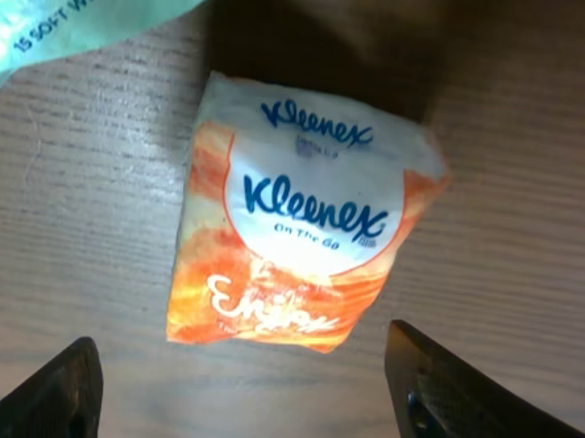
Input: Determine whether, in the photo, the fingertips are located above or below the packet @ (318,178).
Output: below
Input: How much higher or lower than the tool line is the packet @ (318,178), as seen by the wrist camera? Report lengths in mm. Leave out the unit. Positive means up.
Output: 42
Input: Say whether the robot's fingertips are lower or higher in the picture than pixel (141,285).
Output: lower
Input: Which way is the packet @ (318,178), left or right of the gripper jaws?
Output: right
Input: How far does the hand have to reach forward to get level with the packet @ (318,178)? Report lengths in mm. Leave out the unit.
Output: 6
